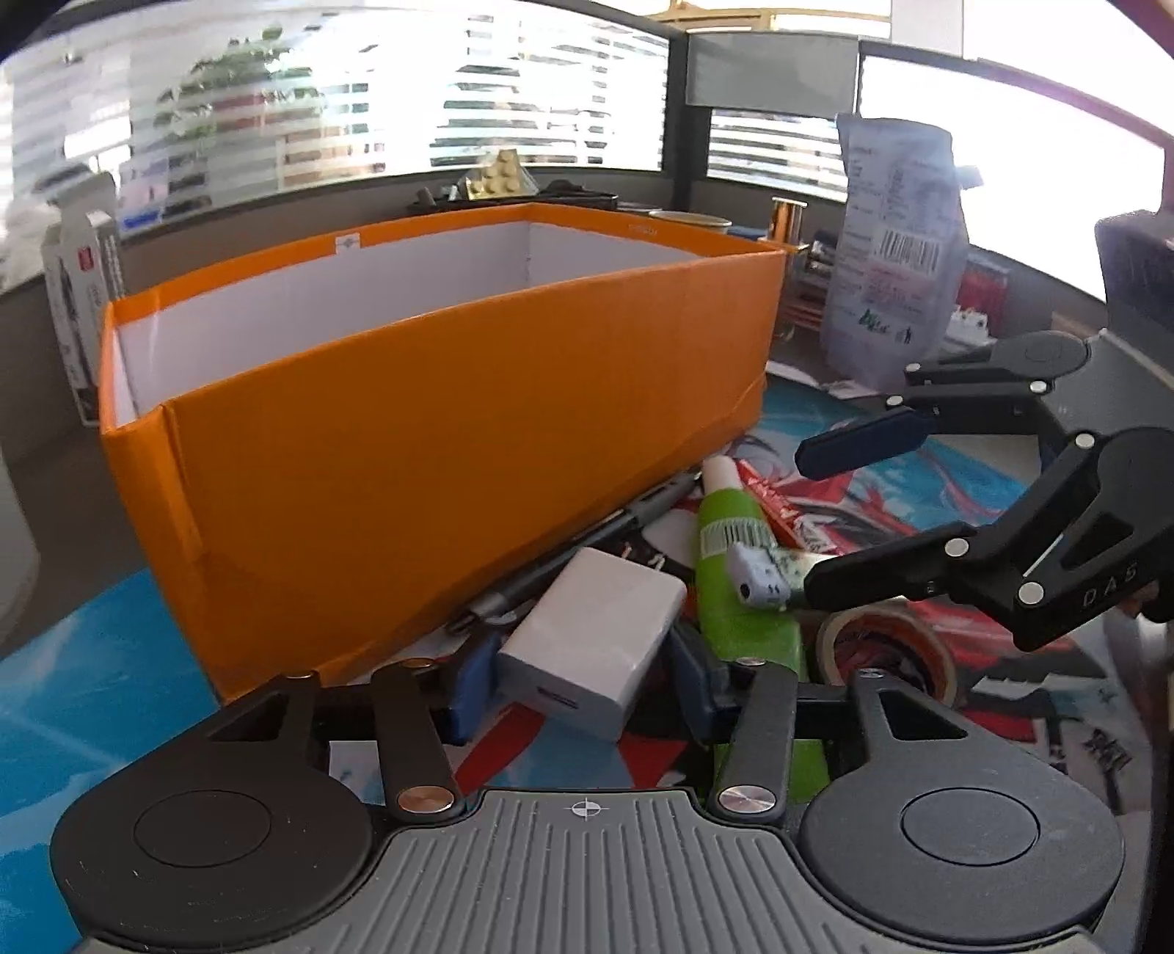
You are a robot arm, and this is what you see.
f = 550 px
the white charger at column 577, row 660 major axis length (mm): 50
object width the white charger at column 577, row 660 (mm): 35
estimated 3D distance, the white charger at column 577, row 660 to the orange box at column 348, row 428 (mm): 79
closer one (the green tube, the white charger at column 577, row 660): white charger
